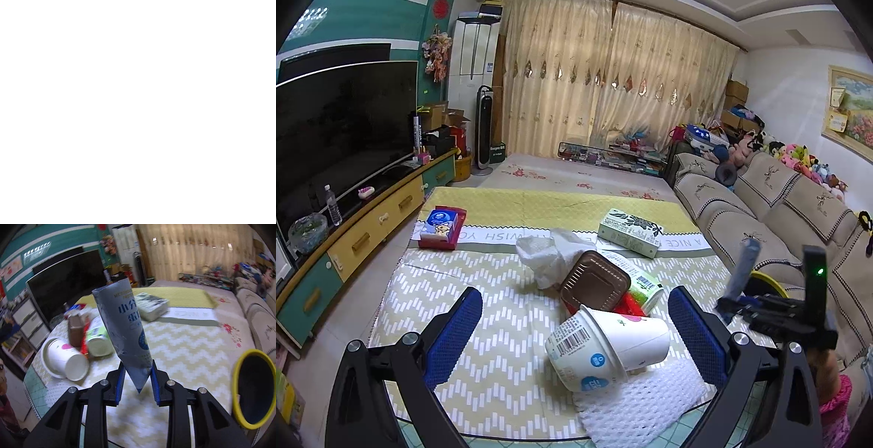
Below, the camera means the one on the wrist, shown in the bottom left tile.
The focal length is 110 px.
In camera coordinates, the grey-blue flattened carton at [124, 329] has a depth of 7.6 cm.
In reality, the grey-blue flattened carton at [124, 329] is 2.7 cm wide.
